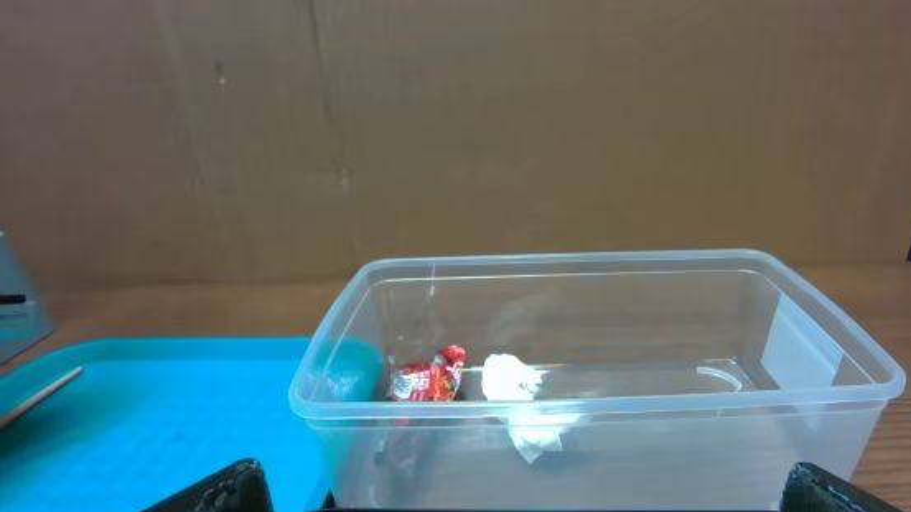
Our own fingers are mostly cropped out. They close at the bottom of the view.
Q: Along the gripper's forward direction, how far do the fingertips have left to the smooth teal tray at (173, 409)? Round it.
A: To be level with the smooth teal tray at (173, 409), the gripper must still advance 26 cm.
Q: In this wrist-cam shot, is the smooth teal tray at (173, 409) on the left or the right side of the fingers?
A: Relative to the end effector, the smooth teal tray at (173, 409) falls on the left.
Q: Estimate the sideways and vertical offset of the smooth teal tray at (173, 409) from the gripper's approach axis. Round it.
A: To center the smooth teal tray at (173, 409) on the tool axis, the gripper moves 27 cm left and 18 cm down.
